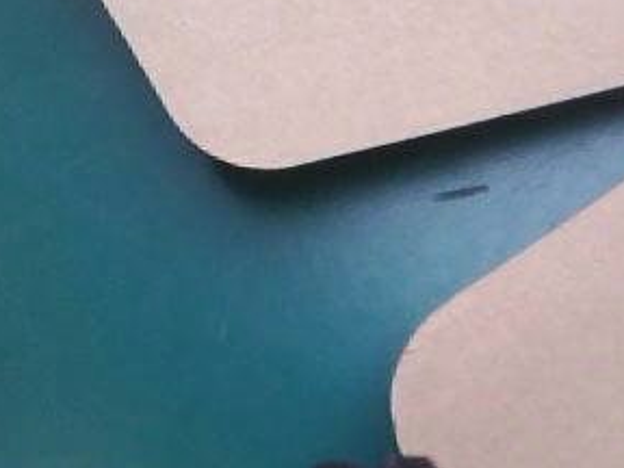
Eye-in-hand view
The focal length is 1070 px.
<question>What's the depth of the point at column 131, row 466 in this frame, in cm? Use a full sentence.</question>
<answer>Measured from the camera, the point at column 131, row 466 is 19.5 centimetres away.</answer>
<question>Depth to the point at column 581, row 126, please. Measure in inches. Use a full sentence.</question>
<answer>Seen from the camera, the point at column 581, row 126 lies at a depth of 7.6 inches.</answer>
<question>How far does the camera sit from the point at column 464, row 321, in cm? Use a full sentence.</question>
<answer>The distance between the lens and the point at column 464, row 321 is 17.4 centimetres.</answer>
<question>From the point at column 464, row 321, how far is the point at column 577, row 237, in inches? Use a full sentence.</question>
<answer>The straight-line distance between the point at column 464, row 321 and the point at column 577, row 237 is 0.9 inches.</answer>
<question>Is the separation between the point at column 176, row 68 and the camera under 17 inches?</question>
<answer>yes</answer>
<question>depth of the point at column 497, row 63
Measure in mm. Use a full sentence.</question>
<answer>The camera is separated from the point at column 497, row 63 by 190 millimetres.</answer>
